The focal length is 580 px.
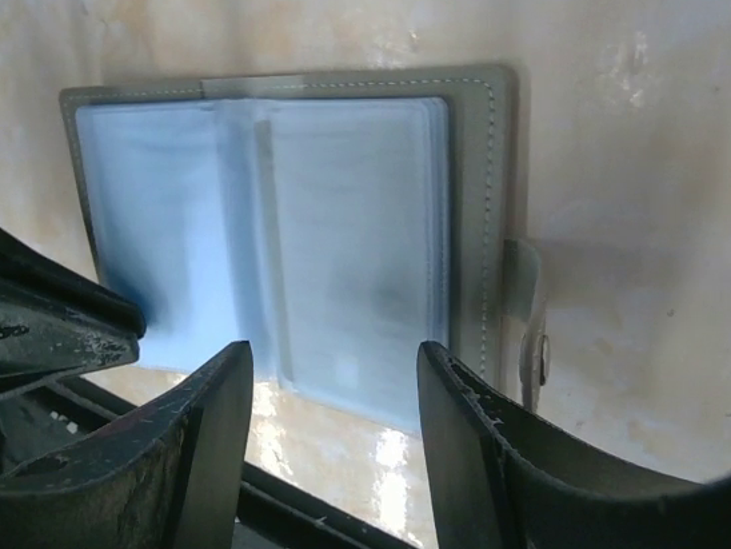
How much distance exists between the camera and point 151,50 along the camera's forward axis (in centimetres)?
19.8

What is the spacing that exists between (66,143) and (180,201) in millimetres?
96

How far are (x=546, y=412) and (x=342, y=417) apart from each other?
7.3cm

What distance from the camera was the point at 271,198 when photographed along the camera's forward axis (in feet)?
0.56

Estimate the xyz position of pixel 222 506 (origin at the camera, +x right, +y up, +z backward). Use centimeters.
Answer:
(-2.7, -4.4, -10.8)

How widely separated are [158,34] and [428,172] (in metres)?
0.12

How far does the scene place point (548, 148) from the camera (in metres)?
0.14

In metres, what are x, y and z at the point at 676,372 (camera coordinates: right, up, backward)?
(0.073, -0.023, -0.136)

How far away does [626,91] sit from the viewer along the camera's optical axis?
12.4 centimetres

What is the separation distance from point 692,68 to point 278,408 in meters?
0.17

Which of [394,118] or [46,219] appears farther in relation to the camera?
[46,219]

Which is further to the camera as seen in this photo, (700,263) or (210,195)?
(210,195)

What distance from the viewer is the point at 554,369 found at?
153 mm

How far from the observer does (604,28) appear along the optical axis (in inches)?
4.81

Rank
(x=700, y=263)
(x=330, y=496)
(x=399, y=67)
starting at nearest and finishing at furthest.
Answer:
(x=700, y=263) → (x=399, y=67) → (x=330, y=496)

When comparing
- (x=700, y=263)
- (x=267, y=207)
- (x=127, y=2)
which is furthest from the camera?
(x=127, y=2)

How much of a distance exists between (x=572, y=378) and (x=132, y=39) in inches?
7.22

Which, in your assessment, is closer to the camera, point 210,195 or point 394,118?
point 394,118

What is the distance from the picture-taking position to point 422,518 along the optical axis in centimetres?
19.6

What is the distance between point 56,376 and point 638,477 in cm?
17.9

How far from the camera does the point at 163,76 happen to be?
7.83 inches

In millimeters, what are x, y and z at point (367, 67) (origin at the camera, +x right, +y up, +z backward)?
(0, 56, -155)

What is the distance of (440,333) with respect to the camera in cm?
15.6
